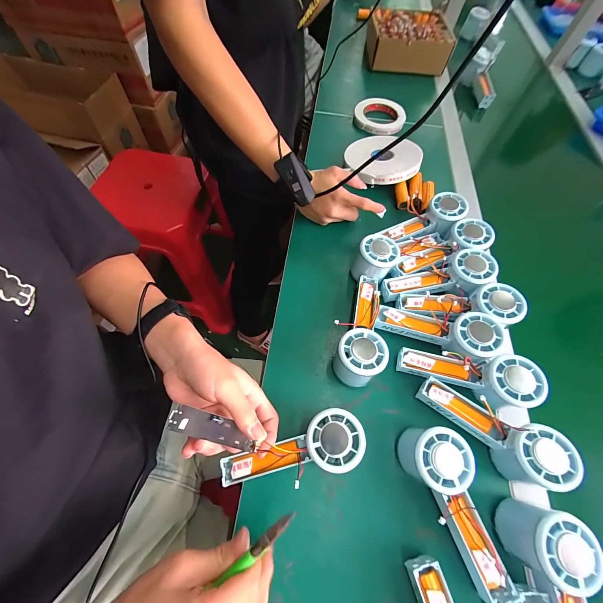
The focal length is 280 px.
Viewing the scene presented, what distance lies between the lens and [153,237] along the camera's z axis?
0.728 m

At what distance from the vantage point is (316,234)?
1.566ft

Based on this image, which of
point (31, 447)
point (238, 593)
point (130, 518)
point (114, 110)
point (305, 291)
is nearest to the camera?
point (238, 593)

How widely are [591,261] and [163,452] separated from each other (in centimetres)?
143.2

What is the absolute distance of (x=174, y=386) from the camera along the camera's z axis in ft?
0.932

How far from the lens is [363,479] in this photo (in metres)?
0.312

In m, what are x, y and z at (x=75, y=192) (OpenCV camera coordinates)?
(-0.232, -0.112, 0.283)

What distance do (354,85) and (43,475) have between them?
3.022 ft

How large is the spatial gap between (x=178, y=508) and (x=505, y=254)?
1.519m

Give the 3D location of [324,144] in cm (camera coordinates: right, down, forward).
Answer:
(5.0, -34.1, 59.7)

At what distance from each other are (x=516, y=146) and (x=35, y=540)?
1.613m

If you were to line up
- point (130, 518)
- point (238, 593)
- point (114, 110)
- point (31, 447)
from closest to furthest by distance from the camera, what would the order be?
point (238, 593), point (31, 447), point (130, 518), point (114, 110)

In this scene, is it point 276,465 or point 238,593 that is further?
point 276,465

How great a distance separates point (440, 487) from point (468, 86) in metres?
0.903

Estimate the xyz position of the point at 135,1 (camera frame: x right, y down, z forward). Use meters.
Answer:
(-0.503, -0.911, 0.836)

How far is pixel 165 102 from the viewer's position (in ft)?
3.570

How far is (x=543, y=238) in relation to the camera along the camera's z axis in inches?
43.99

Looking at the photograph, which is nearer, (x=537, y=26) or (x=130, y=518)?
(x=130, y=518)

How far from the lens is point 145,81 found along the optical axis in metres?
0.944

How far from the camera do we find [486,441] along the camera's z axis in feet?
1.020

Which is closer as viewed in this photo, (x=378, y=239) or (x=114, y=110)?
(x=378, y=239)

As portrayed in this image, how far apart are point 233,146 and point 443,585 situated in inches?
26.54

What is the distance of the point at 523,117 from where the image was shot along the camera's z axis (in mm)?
1000
